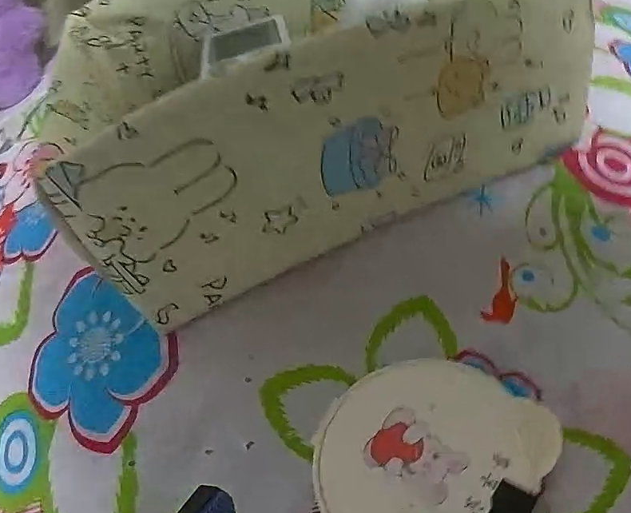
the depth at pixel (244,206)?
0.164 m from the camera.
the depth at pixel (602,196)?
0.199 m from the camera.
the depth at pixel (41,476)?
0.179 m from the camera.
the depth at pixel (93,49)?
0.216 m from the camera.
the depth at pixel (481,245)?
0.196 m from the camera.
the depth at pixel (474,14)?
0.135 m from the camera.
